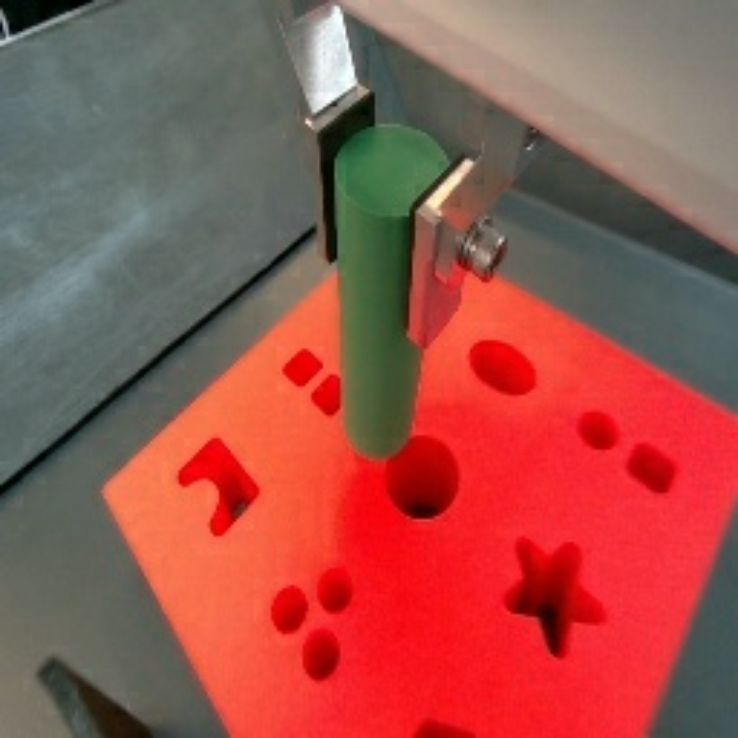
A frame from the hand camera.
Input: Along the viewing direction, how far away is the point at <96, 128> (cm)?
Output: Estimated at 34.3 cm.
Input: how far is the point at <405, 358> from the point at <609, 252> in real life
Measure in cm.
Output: 28.3 cm
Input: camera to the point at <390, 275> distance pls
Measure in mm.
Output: Around 128 mm.
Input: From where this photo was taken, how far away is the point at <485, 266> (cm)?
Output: Roughly 10.8 cm from the viewpoint.
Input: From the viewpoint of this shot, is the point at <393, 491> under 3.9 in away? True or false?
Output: false
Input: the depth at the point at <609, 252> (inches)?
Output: That's 14.0 in.
